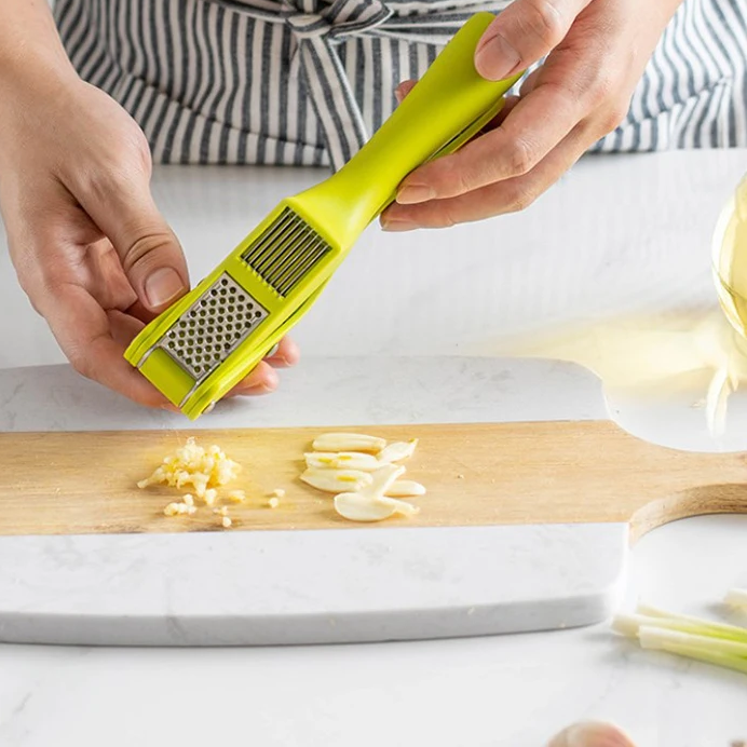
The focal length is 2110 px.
I'm trying to figure out if pixel <120, 81> or the sliced garlic clove @ <342, 461> is closer to the camera. Which?
The sliced garlic clove @ <342, 461>.
Which object, the metal grater plate @ <213, 327> or the apron tie knot, has more distance to the camera?
The apron tie knot.
Along the viewing direction, how far away is pixel <1, 592> (millimeters)?
752 millimetres.
Pixel <567, 493> to the apron tie knot @ <323, 39>, how far (millimeters)?
299 millimetres.
Quick one: depth of the green kitchen tool (millimeters)?
808 millimetres.
How far does pixel <405, 527> lie from the point of view of this shot (millimeters)?
785 millimetres.
need distance the metal grater plate @ <213, 327> to the sliced garlic clove @ <342, 461>
Answer in millimeters.
72 millimetres.
